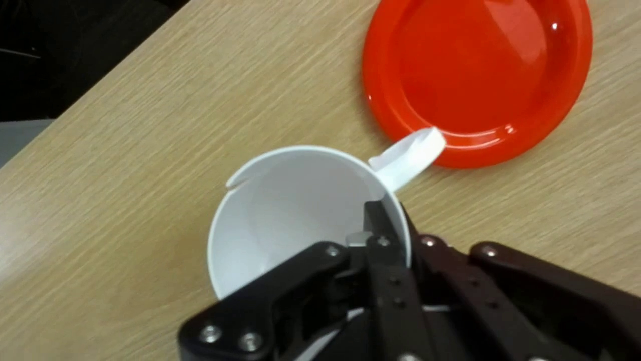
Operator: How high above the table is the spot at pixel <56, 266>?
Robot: 0.0 cm
